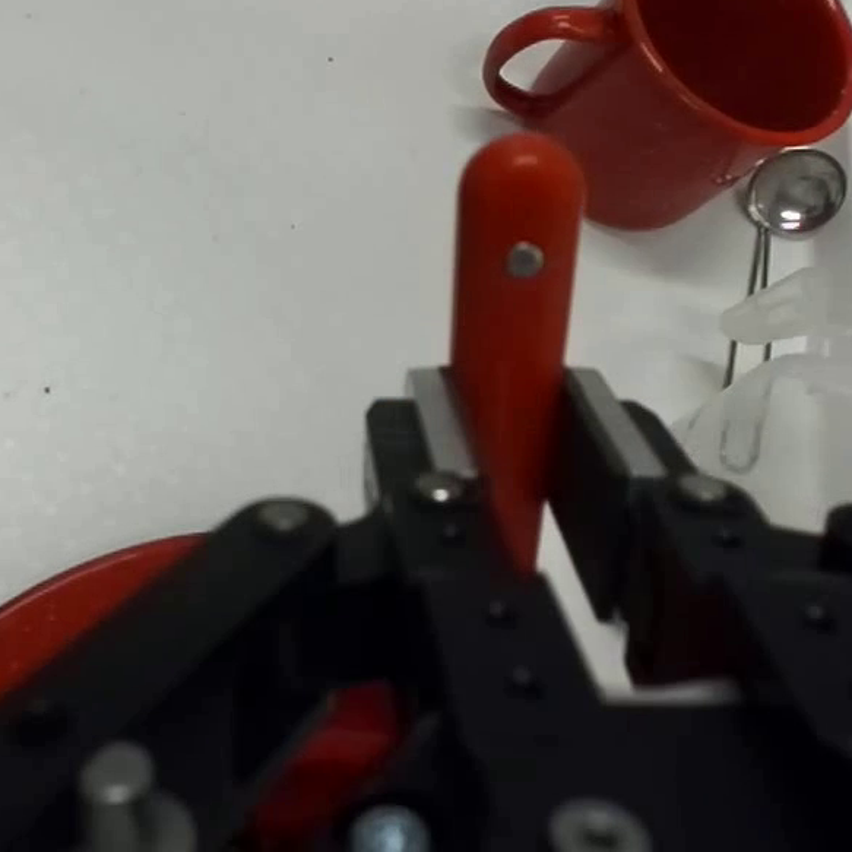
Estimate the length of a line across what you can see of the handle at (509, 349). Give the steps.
Physical size ~ 1.7 cm
Edge pixels: (451, 343), (563, 356)
Apparent size = sqrt((563 - 451)**2 + (356 - 343)**2) = 113 px
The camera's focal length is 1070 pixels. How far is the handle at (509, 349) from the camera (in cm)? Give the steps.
Depth = focal length * physical size / apparent size = 1070 * 1.7 / 113 = 16.1 cm
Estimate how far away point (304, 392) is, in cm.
34.8
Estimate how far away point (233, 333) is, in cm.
34.8
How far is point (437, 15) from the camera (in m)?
0.419
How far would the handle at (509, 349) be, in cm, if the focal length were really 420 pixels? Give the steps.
Depth = focal length * physical size / apparent size = 420 * 1.7 / 113 = 6.3 cm
